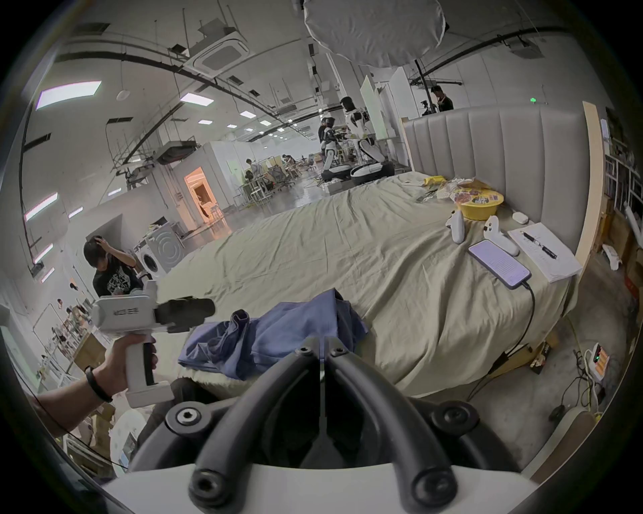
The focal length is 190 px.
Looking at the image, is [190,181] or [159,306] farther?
[190,181]

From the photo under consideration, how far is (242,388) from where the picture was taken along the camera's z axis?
0.932 feet

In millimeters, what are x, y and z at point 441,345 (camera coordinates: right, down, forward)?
(187, 139, 239)

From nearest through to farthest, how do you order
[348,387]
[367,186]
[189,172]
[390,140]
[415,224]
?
[348,387], [415,224], [367,186], [390,140], [189,172]

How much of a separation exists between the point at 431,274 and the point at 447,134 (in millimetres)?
698

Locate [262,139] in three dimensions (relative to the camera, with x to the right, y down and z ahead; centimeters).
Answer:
(-235.5, -466.4, 633.8)

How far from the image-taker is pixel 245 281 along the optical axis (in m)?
0.609

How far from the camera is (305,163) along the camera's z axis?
6.561m

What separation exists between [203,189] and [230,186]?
1.244 meters

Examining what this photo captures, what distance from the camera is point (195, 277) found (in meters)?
0.824

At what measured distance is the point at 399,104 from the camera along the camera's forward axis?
233.4cm

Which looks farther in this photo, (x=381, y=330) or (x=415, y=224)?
(x=415, y=224)

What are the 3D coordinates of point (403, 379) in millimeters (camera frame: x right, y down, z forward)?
(127, 192, 239)

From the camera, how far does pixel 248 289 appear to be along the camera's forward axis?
1.832 feet

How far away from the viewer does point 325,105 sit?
19.033ft

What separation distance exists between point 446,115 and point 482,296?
30.55 inches

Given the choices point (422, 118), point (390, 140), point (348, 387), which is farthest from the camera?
point (390, 140)

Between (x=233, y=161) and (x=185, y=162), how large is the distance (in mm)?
2112

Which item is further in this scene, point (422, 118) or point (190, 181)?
point (190, 181)

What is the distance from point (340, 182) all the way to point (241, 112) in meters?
5.885

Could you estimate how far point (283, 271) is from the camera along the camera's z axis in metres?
0.586

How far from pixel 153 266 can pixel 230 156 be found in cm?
604.5

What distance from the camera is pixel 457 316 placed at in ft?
0.869
